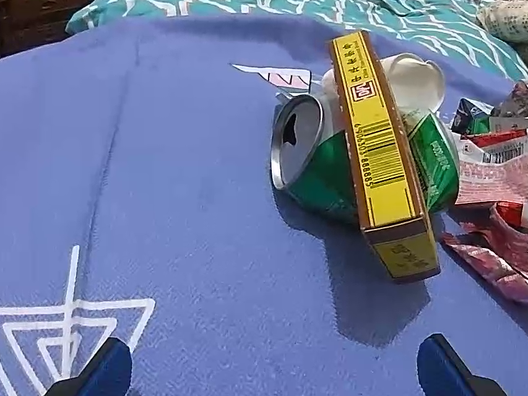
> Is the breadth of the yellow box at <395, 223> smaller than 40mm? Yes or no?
Yes
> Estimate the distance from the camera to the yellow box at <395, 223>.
136mm
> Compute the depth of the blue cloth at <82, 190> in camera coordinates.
195mm
